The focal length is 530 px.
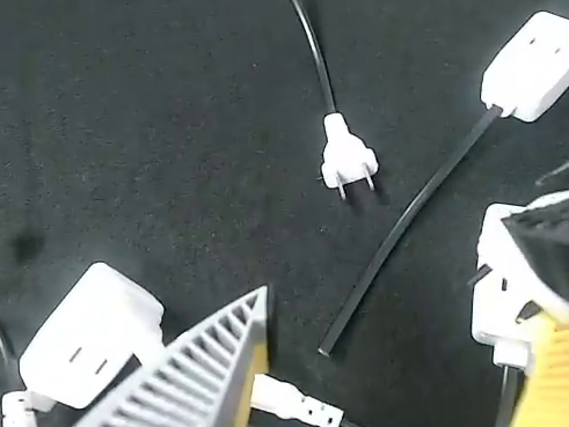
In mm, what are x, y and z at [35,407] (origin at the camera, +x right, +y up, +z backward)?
(-90, -71, -195)

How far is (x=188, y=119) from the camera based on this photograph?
282 mm

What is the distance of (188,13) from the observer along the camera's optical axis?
0.331 metres

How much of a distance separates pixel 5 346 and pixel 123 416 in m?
0.142

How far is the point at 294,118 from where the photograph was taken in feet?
0.881

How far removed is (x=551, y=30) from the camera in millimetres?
236

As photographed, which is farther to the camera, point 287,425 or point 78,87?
point 78,87

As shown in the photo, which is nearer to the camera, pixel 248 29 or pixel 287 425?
pixel 287 425

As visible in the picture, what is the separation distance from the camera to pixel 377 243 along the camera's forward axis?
0.223m

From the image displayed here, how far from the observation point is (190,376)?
0.095 m

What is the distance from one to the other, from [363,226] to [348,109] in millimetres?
69

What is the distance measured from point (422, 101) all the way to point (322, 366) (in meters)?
0.139

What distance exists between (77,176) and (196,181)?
6.6 centimetres

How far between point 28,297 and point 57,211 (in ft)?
0.151

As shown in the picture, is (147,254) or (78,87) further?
(78,87)

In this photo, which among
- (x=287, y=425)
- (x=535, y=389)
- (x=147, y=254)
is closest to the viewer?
(x=535, y=389)

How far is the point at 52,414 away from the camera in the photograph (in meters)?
0.210

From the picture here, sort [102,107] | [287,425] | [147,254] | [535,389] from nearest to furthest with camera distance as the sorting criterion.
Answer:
1. [535,389]
2. [287,425]
3. [147,254]
4. [102,107]

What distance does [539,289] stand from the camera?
0.101m

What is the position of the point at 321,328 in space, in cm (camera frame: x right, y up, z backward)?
(1.5, -4.5, -20.8)

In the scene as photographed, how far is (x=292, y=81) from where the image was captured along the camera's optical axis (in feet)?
0.928

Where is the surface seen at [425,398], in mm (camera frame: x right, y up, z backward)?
(50, -66, -187)

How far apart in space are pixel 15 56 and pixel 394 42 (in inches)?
9.38
